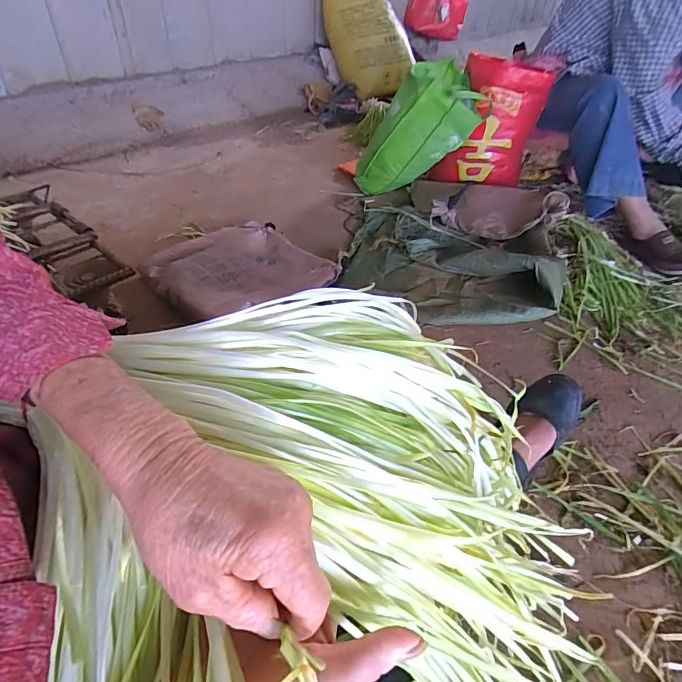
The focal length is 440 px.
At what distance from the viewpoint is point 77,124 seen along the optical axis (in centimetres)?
156.8

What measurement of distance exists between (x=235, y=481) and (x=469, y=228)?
1109mm

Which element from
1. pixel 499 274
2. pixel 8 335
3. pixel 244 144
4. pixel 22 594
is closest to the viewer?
pixel 22 594

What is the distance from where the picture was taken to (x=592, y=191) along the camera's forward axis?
1.104m

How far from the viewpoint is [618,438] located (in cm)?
73.6

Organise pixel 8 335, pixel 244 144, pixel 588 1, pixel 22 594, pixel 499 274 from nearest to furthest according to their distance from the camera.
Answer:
pixel 22 594 → pixel 8 335 → pixel 499 274 → pixel 588 1 → pixel 244 144

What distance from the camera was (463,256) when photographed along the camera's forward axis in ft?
3.496

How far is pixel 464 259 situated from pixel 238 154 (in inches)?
38.89

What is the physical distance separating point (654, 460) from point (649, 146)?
3.043 feet

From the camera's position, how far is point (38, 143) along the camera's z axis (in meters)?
1.563

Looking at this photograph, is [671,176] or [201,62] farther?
[201,62]

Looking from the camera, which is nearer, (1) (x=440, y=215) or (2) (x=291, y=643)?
(2) (x=291, y=643)

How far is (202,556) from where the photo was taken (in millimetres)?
184

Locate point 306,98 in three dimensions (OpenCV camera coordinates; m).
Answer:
(-0.165, -1.148, 2.091)

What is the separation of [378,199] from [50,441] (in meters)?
1.193

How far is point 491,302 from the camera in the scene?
96.4 cm

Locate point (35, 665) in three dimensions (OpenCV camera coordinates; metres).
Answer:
(-0.120, 0.128, 0.174)

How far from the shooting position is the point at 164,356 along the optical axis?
31.5cm

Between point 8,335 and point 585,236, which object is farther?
point 585,236

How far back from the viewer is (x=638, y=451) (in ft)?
2.357

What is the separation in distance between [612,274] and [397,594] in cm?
100.8

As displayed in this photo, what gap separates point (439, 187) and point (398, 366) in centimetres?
113.1

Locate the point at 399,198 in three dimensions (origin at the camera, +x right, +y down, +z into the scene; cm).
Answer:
(17.8, -43.2, 133.7)
